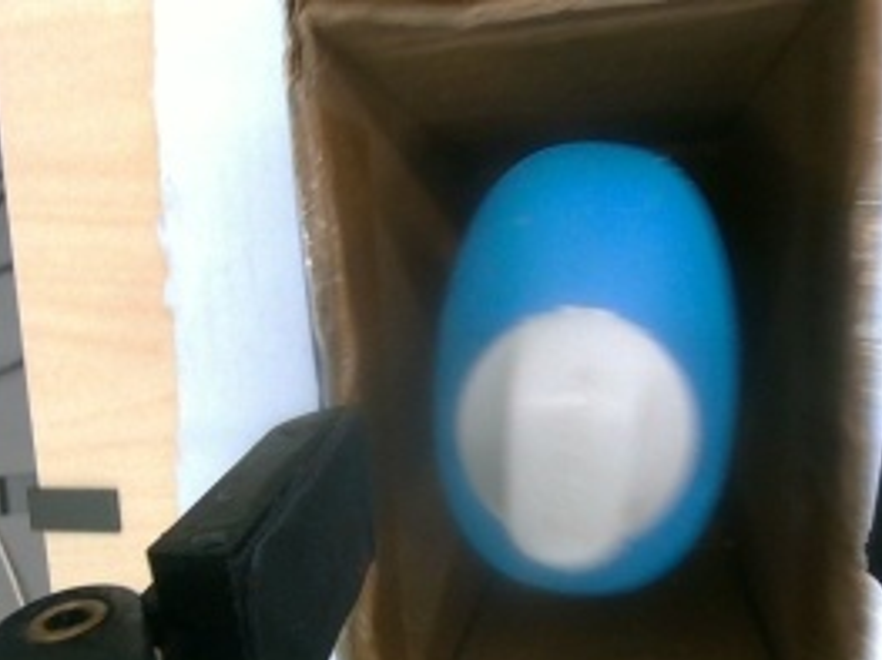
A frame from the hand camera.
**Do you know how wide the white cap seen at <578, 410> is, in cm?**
~3.7 cm

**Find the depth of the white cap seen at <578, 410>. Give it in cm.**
~10.7 cm

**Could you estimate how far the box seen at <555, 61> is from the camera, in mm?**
~154 mm

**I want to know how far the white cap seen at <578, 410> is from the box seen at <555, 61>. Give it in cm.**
~8.7 cm

